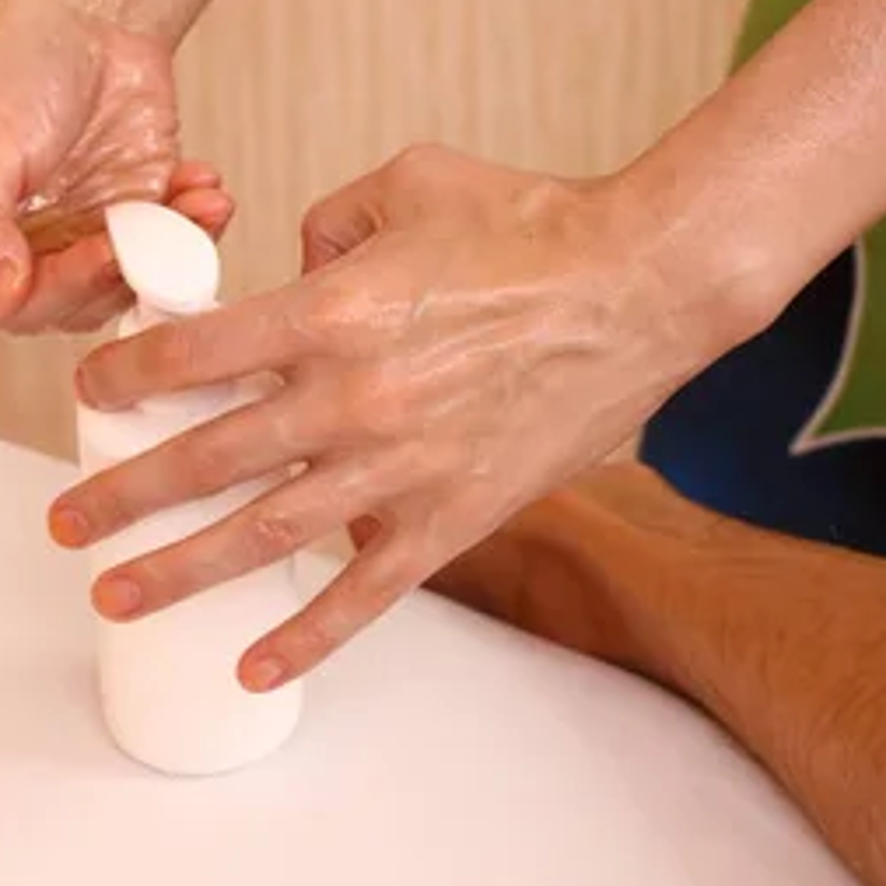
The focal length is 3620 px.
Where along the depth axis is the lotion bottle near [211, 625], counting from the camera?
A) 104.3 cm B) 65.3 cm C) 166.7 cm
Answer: A)
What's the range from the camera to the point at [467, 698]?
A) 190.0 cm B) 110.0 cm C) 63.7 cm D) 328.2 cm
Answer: B)
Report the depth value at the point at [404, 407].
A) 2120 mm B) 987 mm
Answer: B)
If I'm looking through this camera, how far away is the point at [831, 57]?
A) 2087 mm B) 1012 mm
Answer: B)
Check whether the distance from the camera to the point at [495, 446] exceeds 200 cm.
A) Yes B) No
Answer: B)
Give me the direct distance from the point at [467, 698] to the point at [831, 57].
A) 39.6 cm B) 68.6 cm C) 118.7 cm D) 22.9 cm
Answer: D)
